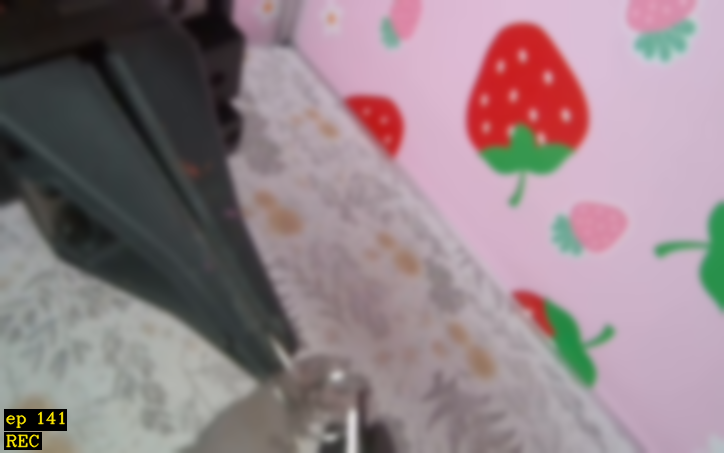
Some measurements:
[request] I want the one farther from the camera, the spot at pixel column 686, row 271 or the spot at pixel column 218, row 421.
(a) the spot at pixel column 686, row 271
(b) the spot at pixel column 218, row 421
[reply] a
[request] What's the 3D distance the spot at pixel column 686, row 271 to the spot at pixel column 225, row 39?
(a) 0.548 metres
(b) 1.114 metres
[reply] a
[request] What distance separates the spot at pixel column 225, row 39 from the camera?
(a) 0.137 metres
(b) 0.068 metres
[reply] a
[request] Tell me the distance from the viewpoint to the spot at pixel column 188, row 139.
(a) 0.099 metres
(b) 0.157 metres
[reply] a
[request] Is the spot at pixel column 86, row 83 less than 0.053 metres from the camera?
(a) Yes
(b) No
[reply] b
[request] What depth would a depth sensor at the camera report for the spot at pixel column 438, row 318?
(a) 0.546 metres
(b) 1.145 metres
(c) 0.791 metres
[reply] a
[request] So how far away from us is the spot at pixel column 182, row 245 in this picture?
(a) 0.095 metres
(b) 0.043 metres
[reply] a
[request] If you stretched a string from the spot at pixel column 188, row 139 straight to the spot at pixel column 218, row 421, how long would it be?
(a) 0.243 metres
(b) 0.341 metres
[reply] b
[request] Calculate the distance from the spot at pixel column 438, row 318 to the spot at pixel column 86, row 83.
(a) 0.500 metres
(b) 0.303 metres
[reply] a
